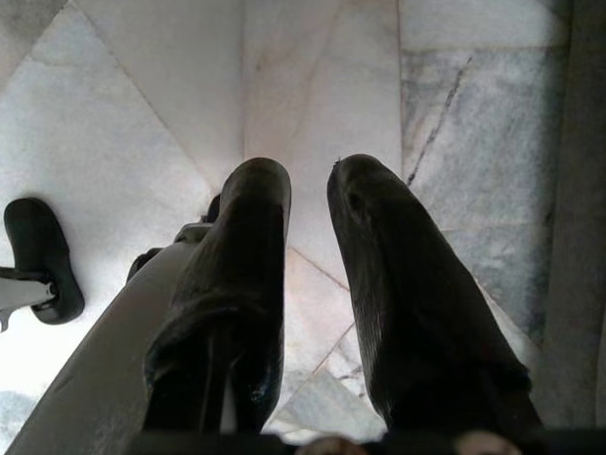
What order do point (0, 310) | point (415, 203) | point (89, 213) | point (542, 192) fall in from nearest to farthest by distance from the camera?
1. point (415, 203)
2. point (0, 310)
3. point (89, 213)
4. point (542, 192)

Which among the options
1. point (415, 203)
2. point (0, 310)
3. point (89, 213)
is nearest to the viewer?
point (415, 203)

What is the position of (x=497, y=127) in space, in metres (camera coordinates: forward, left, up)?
(0.656, -0.323, 0.166)

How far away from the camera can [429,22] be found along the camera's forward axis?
0.624m

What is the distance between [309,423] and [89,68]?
67.8 centimetres

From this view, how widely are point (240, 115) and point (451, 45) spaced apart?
0.354m

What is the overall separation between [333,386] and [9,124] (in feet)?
2.160

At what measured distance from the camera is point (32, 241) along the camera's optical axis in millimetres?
584

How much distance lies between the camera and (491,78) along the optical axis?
644 millimetres

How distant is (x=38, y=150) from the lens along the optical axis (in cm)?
58.5

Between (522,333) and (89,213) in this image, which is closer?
(89,213)

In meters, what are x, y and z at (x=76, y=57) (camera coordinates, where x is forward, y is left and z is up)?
(0.577, 0.331, 0.249)

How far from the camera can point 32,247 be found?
584mm

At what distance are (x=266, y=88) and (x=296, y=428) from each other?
0.581 metres

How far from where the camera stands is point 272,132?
611mm

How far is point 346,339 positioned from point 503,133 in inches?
17.14

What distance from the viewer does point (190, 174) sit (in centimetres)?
60.5

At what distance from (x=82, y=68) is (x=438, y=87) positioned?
1.787 feet

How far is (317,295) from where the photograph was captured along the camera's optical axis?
2.199 ft

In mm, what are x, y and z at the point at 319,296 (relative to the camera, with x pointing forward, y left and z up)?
(671, -28, -116)

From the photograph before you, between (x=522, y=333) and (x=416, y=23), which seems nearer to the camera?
(x=416, y=23)

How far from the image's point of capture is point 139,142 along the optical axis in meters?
0.595

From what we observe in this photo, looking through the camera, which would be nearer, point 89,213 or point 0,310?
point 0,310
